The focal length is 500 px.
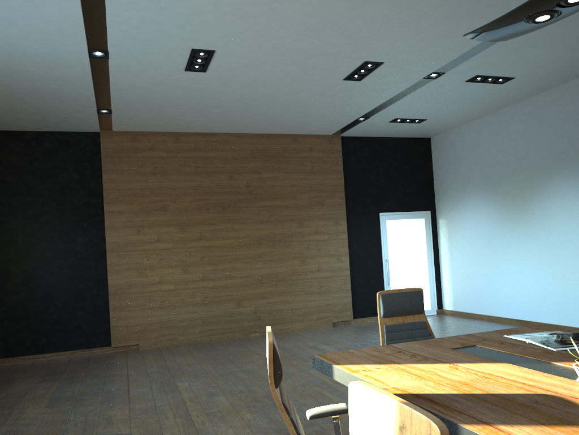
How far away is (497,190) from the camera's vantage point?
8831mm

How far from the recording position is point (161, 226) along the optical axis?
8651 millimetres

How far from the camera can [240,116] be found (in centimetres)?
808

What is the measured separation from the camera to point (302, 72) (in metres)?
6.29

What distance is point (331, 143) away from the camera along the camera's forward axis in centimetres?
975

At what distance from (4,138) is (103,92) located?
2579mm

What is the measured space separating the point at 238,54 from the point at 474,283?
6.36 m

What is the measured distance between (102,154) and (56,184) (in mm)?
888

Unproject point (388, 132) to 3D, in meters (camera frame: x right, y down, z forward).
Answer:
(1.96, -2.13, 9.90)

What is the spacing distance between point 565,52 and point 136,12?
5.08 metres

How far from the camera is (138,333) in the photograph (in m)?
8.44

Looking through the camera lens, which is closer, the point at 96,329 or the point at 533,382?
the point at 533,382

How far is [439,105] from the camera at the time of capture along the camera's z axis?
816 cm

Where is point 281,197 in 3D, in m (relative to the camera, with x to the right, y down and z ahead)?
(-0.15, -0.80, 9.36)

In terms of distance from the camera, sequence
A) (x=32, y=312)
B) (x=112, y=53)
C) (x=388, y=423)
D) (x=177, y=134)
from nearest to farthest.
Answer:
(x=388, y=423), (x=112, y=53), (x=32, y=312), (x=177, y=134)

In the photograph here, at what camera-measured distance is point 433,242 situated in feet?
34.5

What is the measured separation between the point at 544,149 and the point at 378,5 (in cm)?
451

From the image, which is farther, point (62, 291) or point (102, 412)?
point (62, 291)

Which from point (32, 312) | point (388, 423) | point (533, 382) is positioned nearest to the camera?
point (388, 423)

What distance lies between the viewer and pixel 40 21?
458 cm

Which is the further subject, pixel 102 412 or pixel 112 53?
pixel 112 53

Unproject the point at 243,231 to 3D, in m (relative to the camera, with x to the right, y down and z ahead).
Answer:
(-0.84, -0.17, 9.11)

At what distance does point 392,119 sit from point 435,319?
3927 mm
